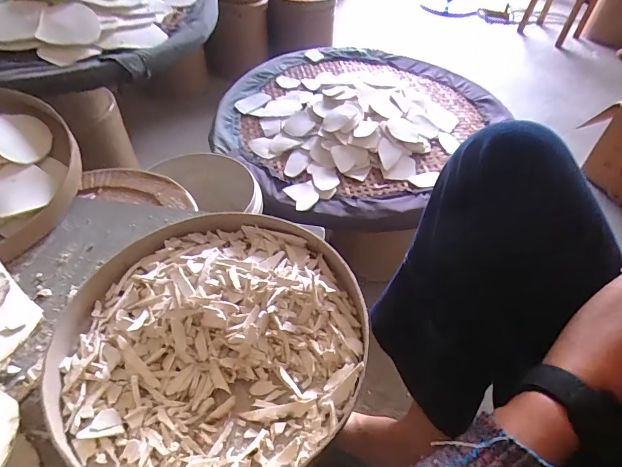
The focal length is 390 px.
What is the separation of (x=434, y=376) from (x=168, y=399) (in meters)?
0.299

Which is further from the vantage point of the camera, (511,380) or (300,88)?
(300,88)

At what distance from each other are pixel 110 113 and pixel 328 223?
76.6 cm

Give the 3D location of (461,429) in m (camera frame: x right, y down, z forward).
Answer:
(0.172, 0.223, 0.449)

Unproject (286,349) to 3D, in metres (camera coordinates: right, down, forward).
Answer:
(-0.024, 0.116, 0.394)

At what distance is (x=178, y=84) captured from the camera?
142.9 centimetres

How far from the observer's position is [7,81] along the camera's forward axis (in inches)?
29.37

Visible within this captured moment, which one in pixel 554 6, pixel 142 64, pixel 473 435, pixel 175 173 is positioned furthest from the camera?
pixel 554 6

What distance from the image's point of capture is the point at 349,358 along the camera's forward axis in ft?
1.260

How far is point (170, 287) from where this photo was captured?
16.92 inches

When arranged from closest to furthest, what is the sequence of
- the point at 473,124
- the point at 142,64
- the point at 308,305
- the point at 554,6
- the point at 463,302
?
the point at 308,305 → the point at 463,302 → the point at 142,64 → the point at 473,124 → the point at 554,6

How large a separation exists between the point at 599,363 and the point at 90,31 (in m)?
1.038

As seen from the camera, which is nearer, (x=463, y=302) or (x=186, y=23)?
(x=463, y=302)

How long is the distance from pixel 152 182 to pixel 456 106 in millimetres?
869

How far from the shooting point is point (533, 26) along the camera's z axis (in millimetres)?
1808

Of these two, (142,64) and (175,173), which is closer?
(142,64)

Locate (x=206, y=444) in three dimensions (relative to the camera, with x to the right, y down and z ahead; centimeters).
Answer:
(-9.2, 18.6, 34.8)

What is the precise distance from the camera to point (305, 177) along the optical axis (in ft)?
3.171

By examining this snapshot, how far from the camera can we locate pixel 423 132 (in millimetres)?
988

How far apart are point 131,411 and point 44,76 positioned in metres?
0.729

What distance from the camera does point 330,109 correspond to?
1.015 metres

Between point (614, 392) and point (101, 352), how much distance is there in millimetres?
434

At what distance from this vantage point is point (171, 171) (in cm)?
93.7
